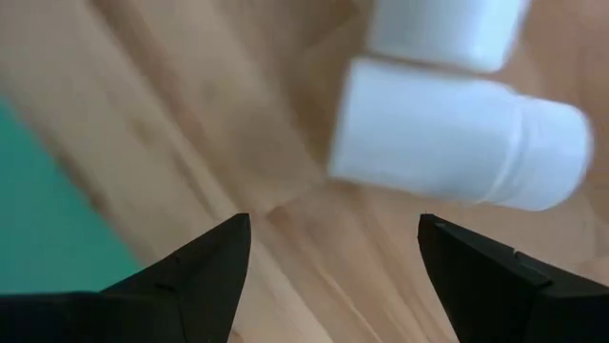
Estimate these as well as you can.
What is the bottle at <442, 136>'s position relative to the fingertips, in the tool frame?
The move that takes the tool tip to the bottle at <442, 136>, in its own frame, is 2.7 cm right, 3.5 cm up and 1.1 cm back.
